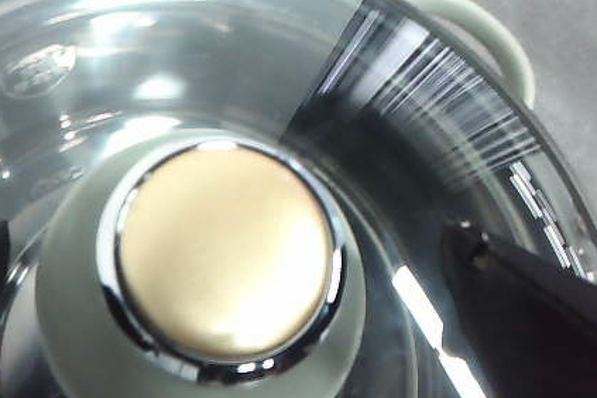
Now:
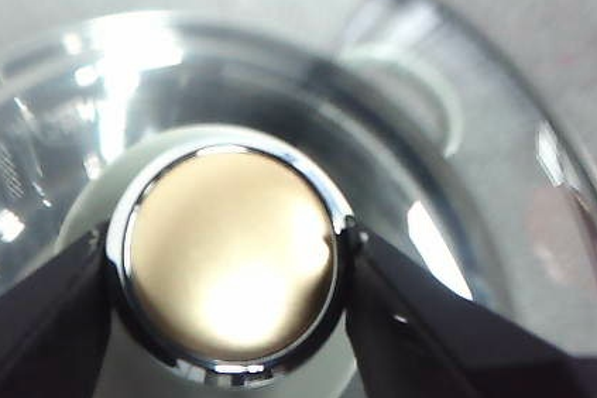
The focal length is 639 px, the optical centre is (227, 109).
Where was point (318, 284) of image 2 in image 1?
moved
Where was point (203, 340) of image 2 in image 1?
moved
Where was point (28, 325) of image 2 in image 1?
on the gripper
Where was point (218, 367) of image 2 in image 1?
moved
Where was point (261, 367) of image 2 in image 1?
moved
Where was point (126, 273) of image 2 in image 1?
moved
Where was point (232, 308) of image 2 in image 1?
moved
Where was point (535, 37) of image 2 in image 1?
out of view
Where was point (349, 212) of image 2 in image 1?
moved
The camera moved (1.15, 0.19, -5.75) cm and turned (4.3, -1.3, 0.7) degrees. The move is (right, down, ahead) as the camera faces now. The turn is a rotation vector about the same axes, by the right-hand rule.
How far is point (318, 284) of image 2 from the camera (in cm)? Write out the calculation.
Match in image 1: it moved, so can't triangulate
Estimated depth: about 11.2 cm
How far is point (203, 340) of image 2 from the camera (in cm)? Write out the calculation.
Match in image 1: it moved, so can't triangulate
Estimated depth: about 10.6 cm
